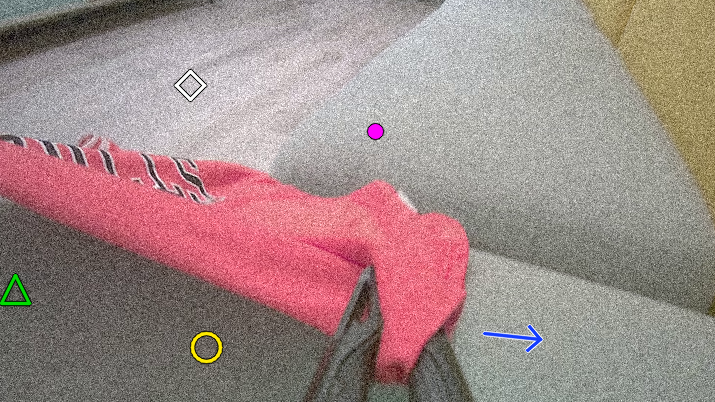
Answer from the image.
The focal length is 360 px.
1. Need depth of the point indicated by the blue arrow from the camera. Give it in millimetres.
It's 207 mm away.
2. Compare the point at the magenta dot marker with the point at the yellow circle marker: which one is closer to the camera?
That would be the point at the yellow circle marker.
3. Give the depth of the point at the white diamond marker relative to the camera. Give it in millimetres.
Close to 1554 mm.
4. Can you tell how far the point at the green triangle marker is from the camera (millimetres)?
The depth is 227 mm.
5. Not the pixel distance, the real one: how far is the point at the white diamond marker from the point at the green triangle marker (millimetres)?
I get 1490 mm.
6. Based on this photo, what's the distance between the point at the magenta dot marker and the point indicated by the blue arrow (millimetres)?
Close to 329 mm.
